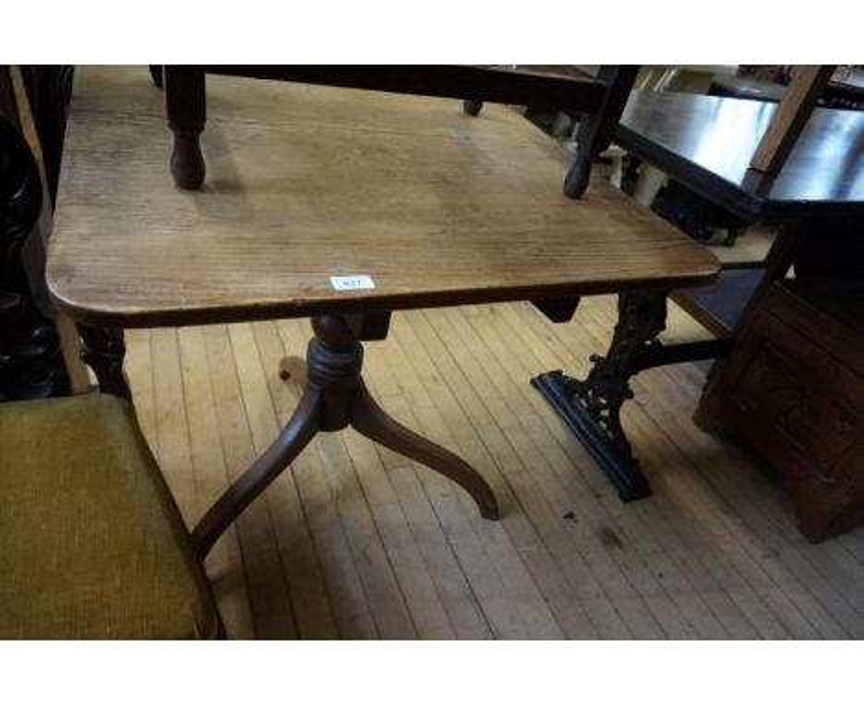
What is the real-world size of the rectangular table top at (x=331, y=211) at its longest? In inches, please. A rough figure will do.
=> 33 in
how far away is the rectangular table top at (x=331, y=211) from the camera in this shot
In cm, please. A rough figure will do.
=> 98 cm
